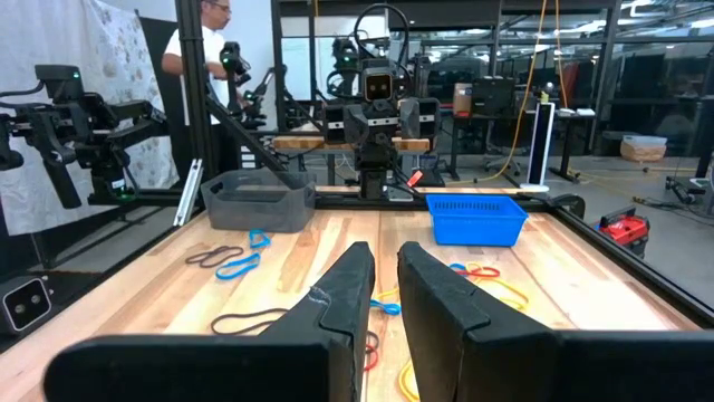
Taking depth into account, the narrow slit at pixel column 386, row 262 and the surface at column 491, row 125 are 3463 mm apart.
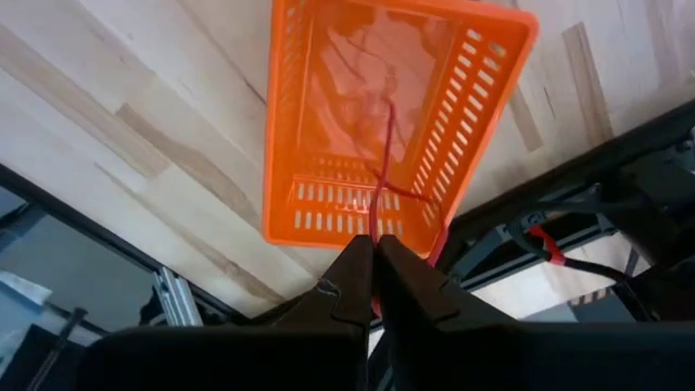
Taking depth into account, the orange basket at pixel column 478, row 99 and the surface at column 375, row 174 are 98 mm apart.
